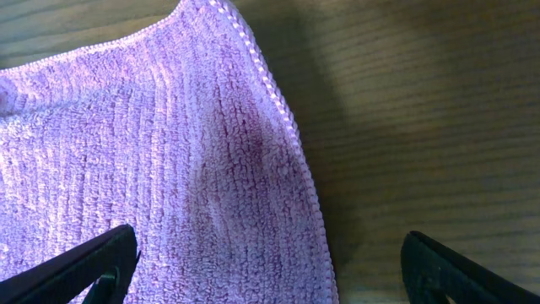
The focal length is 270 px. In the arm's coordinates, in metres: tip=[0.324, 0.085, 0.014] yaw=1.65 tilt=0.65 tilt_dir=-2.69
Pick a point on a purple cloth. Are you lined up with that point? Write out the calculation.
Purple cloth: at (150, 143)
Where the gripper would land if lowered straight down: (281, 241)
Gap right in the picture: about -0.065 m
Gap up in the picture: about 0.045 m
Picture right, in the arm's axes = (cos(yaw), sin(yaw)) = (cos(1.65), sin(1.65)) = (-0.079, 0.997)
Picture up, in the arm's axes = (-sin(yaw), cos(yaw)) = (-0.997, -0.079)
Move = gap right * picture right + gap up * picture up = -0.065 * (-0.079, 0.997) + 0.045 * (-0.997, -0.079) = (-0.040, -0.068) m
New position = tip + move = (0.324, 0.085) + (-0.040, -0.068) = (0.284, 0.017) m
Distance to move = sqrt((-0.040)^2 + (-0.068)^2) = 0.079 m
Lined up (within 0.02 m)? 0.079 >= 0.02, so no
